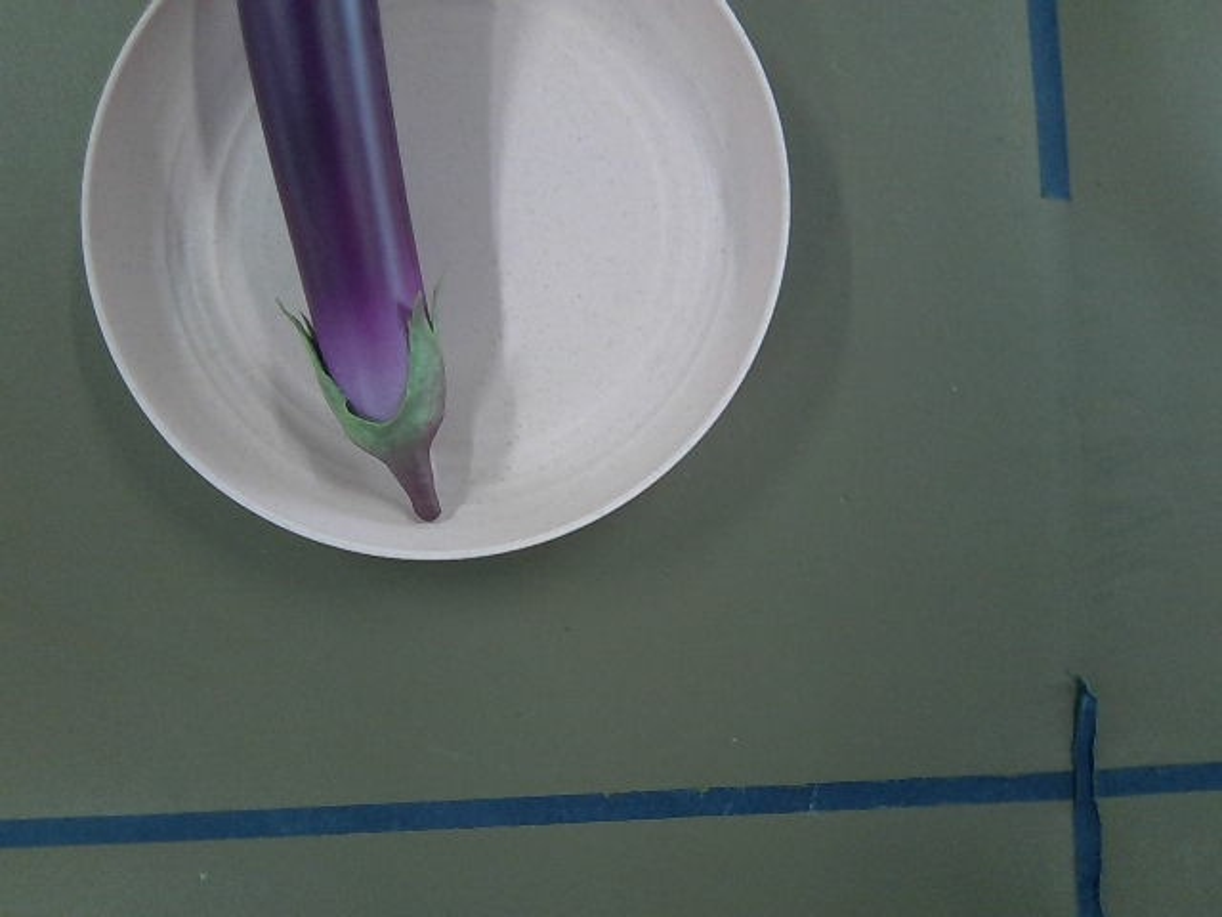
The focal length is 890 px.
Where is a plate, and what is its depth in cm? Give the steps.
Position in the image: (592, 142)
Opposite edges: (88, 279), (779, 279)
Size in the image = 779 - 88 = 691 px
True size ≈ 22.2 cm
Distance = focal length * true size / size in the image = 890 * 22.2 / 691 = 28.6 cm
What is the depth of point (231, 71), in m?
0.30
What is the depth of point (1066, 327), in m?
0.31
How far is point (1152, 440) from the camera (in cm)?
31.0
